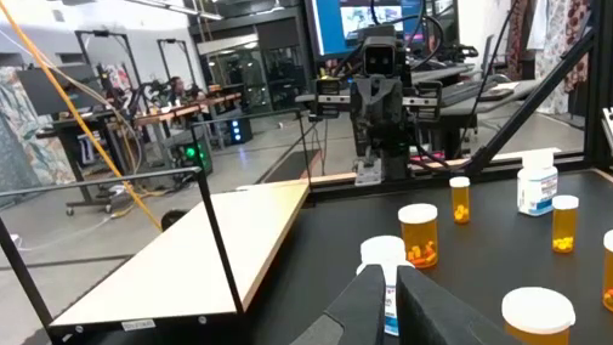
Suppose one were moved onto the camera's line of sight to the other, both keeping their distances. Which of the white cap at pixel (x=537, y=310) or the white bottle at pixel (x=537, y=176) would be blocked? the white bottle
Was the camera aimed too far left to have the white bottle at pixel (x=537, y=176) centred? yes
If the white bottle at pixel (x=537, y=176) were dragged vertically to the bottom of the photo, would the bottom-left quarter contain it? no
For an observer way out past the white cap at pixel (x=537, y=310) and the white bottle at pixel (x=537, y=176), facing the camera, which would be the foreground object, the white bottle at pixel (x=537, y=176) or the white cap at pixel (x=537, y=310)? the white bottle
